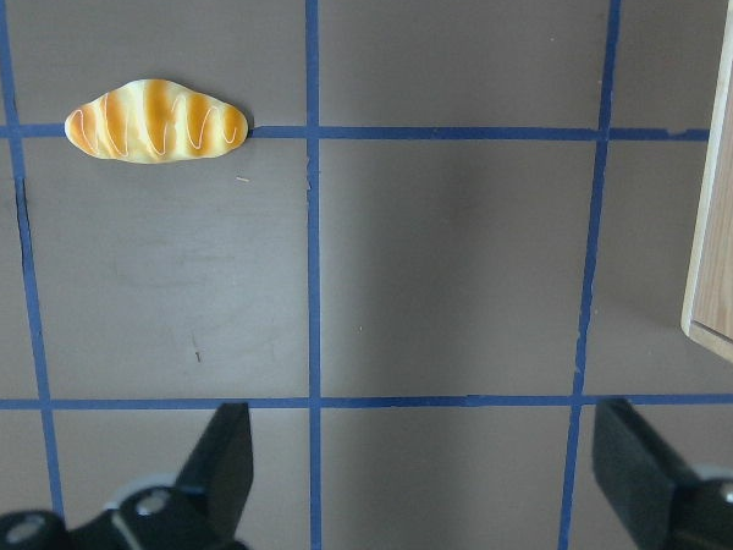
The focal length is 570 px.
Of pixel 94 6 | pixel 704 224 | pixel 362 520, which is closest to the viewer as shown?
pixel 94 6

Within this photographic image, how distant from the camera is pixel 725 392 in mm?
505

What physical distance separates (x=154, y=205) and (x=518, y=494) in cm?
40.7

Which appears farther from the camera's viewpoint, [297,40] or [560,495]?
[560,495]

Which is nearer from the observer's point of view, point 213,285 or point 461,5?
point 461,5

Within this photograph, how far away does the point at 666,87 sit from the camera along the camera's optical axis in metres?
0.452

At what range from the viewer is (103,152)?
416 mm

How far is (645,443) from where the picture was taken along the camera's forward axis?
4.47 inches

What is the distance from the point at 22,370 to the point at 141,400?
10.0 centimetres

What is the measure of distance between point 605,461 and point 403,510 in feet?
1.391

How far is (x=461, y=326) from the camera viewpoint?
486 millimetres

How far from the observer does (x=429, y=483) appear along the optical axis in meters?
0.513

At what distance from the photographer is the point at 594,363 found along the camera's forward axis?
49.6 centimetres

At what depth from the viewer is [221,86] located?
440 mm

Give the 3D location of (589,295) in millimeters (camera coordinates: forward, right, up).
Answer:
(483, 191, -17)

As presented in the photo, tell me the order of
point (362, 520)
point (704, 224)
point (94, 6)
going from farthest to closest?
point (362, 520) > point (704, 224) > point (94, 6)

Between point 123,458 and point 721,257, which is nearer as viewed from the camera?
point 721,257

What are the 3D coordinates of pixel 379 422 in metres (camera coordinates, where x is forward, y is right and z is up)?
(0.500, 0.011, -0.130)

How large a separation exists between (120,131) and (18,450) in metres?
0.298

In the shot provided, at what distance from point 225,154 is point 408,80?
0.156m

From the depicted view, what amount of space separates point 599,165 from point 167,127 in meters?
0.338

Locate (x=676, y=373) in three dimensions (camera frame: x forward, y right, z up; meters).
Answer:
(0.500, 0.276, -0.088)

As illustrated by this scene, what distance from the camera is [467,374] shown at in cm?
49.4
